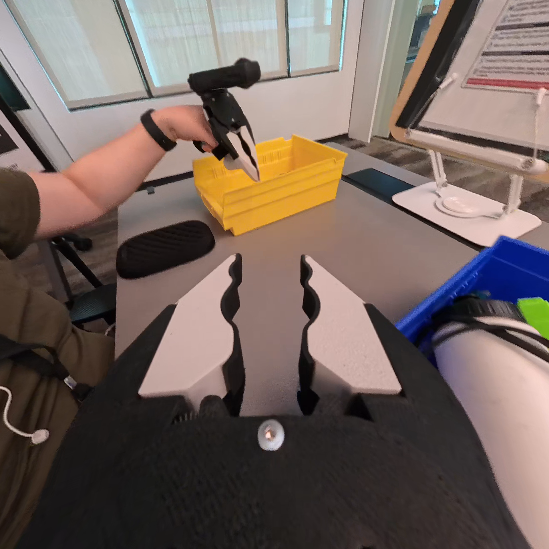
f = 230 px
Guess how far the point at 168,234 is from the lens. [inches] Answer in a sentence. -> The z-distance from the camera to the point at 168,234 is 18.8 in.
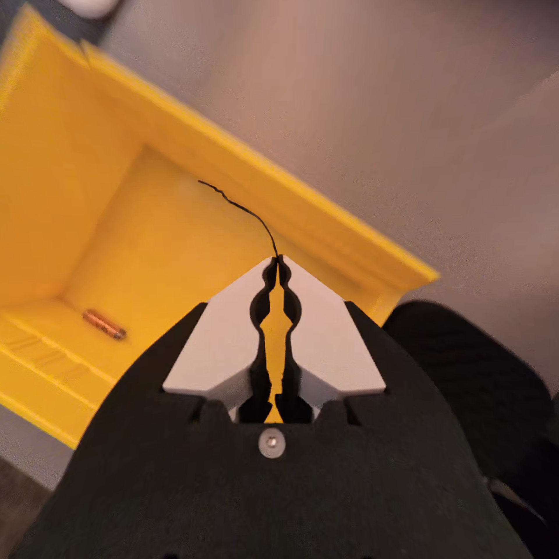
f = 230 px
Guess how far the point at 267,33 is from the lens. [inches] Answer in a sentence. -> The z-distance from the camera to the point at 267,33 is 8.9 in.
